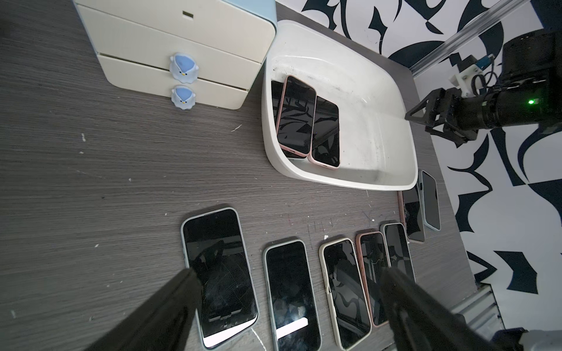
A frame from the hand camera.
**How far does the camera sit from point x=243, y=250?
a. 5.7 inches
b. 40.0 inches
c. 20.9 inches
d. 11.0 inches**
d.

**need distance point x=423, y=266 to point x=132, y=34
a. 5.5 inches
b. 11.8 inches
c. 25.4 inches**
c.

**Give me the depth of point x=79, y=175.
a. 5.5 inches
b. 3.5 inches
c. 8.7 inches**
c.

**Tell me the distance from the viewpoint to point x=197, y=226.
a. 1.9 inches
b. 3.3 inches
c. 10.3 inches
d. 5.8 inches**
c.

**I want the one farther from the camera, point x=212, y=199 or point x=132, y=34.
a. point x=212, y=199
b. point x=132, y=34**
a.

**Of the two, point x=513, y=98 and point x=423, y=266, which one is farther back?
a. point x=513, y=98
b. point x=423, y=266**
b.

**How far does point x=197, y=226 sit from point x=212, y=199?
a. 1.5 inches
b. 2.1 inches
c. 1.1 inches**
a.

